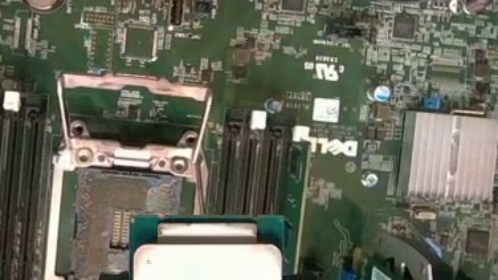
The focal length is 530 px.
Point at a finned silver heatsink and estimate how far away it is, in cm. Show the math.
Pixel: (452, 157)
Edge pixels: (402, 154), (495, 163)
Apparent size = sqrt((495 - 402)^2 + (163 - 154)^2) = 93 px
Actual size: about 4.7 cm
Distance = focal length * actual size / apparent size = 530 * 4.7 / 93 = 26.8 cm
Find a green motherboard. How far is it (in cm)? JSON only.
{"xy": [338, 35], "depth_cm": 26.2}
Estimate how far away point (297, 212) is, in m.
0.265
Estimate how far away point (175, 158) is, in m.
0.259
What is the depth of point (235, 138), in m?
0.261
